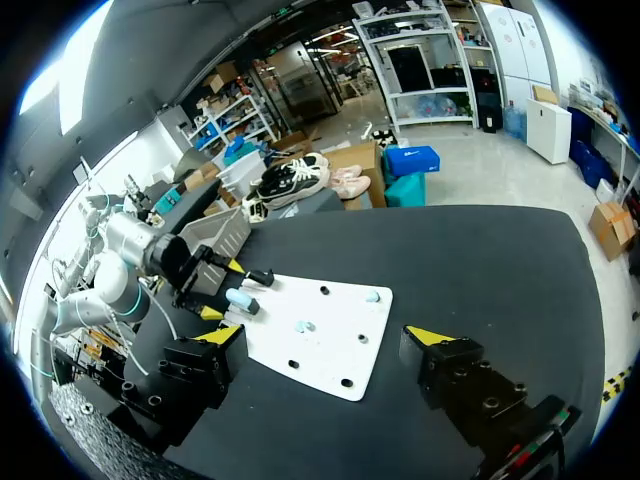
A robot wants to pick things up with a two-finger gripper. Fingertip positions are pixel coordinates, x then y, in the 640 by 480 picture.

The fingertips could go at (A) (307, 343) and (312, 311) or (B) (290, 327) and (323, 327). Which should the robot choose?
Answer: A

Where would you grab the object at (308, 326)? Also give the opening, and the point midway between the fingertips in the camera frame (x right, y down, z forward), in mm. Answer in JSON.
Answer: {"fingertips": [[303, 337], [309, 317]], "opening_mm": 33, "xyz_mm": [-26, 110, 290]}

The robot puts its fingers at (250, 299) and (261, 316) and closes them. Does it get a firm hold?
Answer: No

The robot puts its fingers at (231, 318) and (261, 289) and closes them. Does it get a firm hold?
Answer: Yes

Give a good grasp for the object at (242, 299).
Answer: [[239, 315], [252, 293]]

